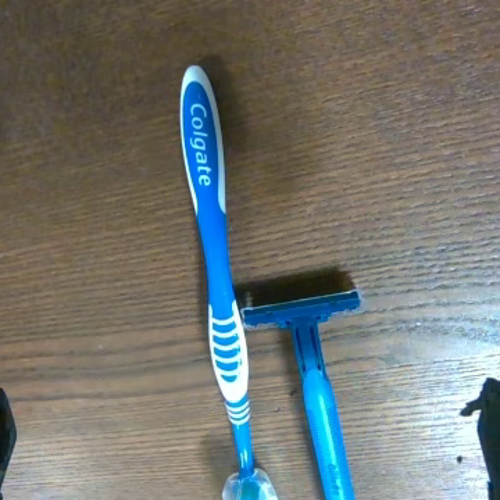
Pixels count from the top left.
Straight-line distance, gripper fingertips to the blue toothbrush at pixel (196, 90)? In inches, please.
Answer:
3.9 in, roughly.
